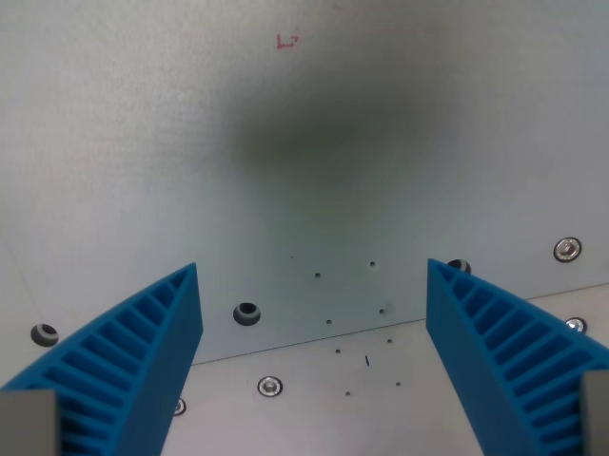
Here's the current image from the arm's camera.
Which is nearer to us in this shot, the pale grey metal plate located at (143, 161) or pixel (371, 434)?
The pale grey metal plate located at (143, 161) is closer to the camera.
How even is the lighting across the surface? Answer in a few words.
Uneven, with a dark shadowy patch
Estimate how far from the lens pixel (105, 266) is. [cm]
Estimated at 37.1 cm.
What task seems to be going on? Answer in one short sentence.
No clear task is under way, as the open gripper is just facing a bare surface with nothing between its fingers.
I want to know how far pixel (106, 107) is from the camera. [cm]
That's 33.0 cm.
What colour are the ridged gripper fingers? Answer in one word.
Blue
